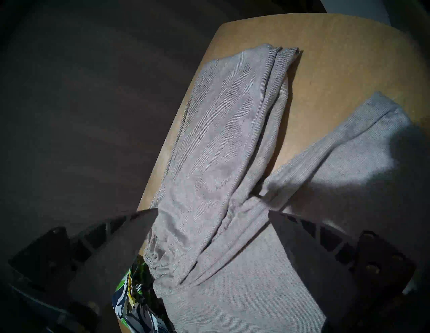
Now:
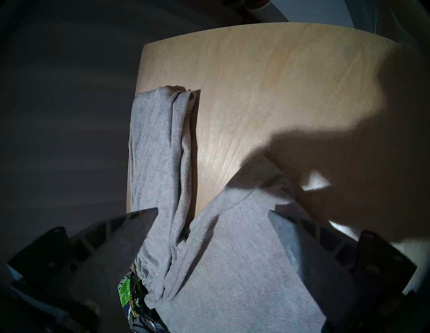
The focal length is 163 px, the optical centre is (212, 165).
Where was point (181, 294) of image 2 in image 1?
[221, 274]
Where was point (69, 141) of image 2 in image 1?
[97, 108]
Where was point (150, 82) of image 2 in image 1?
[228, 50]
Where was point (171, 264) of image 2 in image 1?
[216, 234]
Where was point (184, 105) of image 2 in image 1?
[289, 56]
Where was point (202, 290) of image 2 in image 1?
[264, 264]
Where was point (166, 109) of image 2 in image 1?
[266, 58]
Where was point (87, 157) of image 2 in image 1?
[109, 130]
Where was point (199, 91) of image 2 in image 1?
[302, 51]
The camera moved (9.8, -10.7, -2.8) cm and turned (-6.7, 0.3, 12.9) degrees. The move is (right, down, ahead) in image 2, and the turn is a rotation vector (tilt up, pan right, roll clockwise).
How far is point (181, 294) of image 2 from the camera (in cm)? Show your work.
Same point in image 1: (221, 274)
Lens distortion: too large to triangulate
Depth ≈ 26.5 cm
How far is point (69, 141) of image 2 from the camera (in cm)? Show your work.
Same point in image 1: (97, 108)
Lens distortion: too large to triangulate
Depth ≈ 73.6 cm
